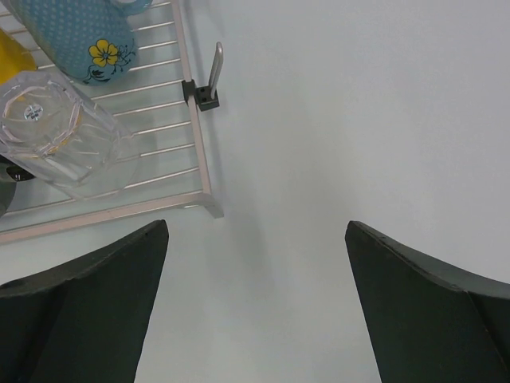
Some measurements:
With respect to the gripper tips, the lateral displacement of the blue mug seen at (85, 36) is 14.4 centimeters to the left.
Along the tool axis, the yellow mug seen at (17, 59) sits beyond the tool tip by 19.8 centimeters.
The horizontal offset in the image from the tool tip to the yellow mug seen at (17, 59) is 22.5 centimeters to the left.
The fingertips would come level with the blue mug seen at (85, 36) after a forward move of 18.3 centimeters.
